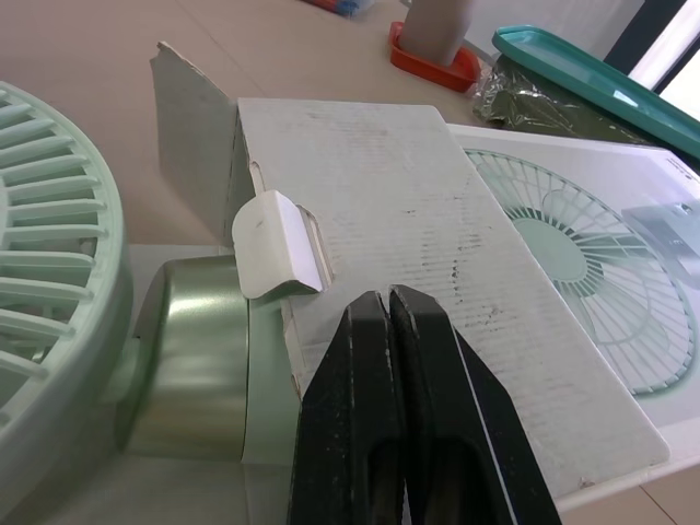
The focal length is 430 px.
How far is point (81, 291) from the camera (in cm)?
9.3
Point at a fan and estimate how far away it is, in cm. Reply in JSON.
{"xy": [614, 281], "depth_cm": 14.9}
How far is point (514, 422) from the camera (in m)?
0.064
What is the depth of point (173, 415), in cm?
10.9
